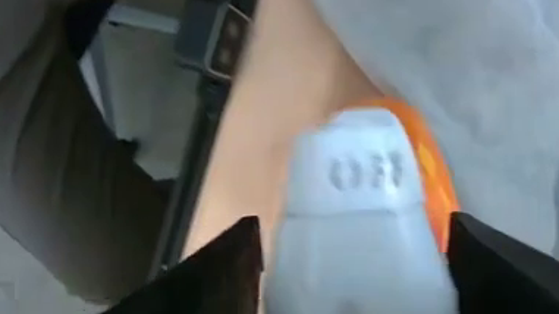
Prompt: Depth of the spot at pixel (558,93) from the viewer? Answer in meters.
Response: About 0.280 m from the camera.

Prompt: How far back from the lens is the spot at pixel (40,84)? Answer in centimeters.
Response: 62.7 cm from the camera.

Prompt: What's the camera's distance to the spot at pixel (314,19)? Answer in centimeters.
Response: The depth is 33.0 cm.

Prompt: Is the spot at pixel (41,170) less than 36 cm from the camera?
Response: no

